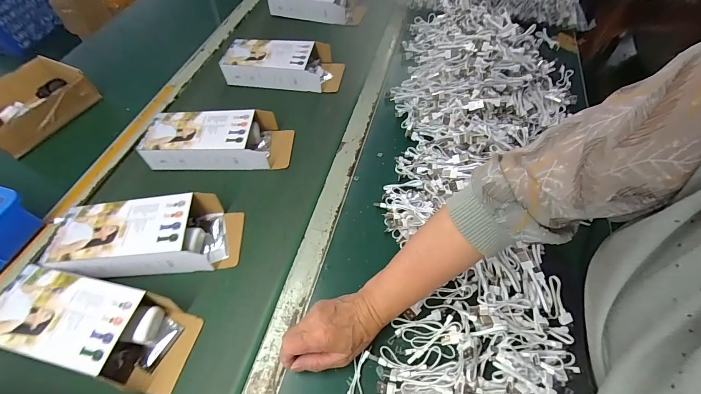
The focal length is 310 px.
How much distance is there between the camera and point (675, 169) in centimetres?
18.2

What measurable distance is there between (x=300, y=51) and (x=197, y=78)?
0.839 feet

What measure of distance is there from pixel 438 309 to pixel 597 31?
101.5 centimetres

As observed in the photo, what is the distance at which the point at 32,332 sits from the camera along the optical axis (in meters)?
0.378

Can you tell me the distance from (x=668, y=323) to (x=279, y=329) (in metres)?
0.373

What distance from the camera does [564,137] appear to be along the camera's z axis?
0.772ft

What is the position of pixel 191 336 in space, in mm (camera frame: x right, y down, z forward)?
(-213, 186, 416)

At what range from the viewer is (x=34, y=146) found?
2.081ft

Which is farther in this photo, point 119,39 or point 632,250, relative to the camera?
point 119,39

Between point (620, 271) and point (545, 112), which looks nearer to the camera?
point (620, 271)

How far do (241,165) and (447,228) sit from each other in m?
0.389

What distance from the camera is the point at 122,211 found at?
471 millimetres

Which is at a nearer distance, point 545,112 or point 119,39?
point 545,112

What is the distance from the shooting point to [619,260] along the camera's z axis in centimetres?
22.6

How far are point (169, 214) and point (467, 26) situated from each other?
0.578 m

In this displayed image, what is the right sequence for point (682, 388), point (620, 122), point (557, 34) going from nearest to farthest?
point (682, 388) < point (620, 122) < point (557, 34)

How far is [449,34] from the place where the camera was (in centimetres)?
55.7

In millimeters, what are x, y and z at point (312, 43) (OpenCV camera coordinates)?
(-82, -331, 671)

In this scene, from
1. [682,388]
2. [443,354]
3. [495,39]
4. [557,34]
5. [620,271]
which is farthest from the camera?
[557,34]

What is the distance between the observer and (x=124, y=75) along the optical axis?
2.846 ft

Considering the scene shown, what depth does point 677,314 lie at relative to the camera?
182 millimetres

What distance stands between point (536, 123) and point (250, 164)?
0.507 metres

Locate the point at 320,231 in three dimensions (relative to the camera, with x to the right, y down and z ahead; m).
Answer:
(-0.046, 0.054, 0.483)
